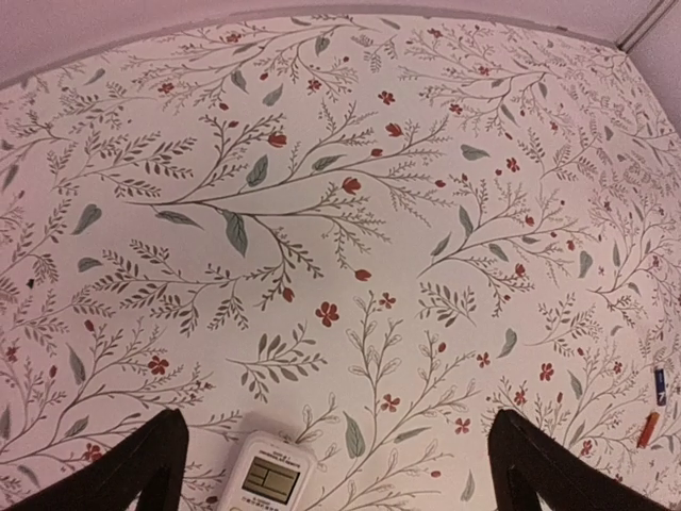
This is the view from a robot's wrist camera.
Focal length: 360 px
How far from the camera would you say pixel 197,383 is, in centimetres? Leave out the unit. 22.7
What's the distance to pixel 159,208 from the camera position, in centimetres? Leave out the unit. 26.1
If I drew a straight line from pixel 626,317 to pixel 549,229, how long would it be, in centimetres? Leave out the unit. 13.8
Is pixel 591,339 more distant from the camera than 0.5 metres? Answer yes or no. No
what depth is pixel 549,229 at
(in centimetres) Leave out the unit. 31.3
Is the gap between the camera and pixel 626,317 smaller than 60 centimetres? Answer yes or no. Yes
